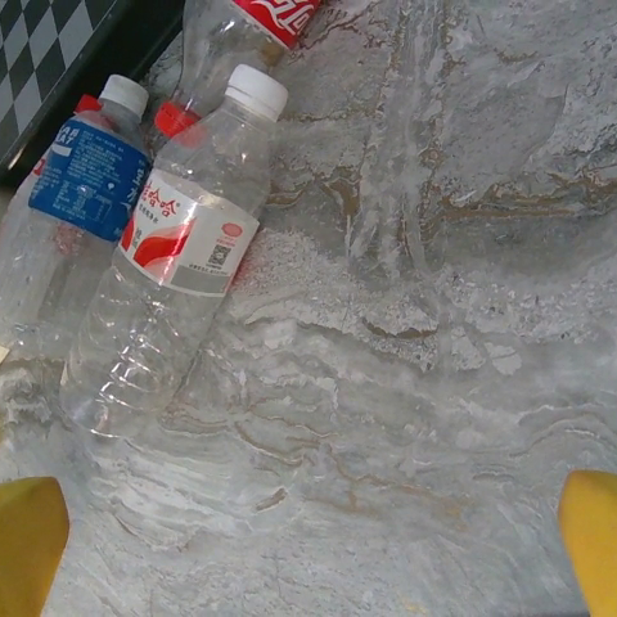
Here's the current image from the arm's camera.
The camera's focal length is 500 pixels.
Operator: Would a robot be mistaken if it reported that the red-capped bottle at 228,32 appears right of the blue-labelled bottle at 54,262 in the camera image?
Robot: No.
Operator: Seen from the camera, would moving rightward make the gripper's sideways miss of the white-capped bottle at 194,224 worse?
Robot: Yes.
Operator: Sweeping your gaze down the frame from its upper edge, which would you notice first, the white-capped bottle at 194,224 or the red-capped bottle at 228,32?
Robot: The red-capped bottle.
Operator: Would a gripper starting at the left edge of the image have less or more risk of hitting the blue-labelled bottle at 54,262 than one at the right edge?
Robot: More.
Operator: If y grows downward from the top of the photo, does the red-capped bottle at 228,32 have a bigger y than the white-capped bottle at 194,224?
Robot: No.
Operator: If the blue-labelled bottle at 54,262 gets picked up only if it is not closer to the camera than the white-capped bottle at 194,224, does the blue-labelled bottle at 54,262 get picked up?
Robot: Yes.
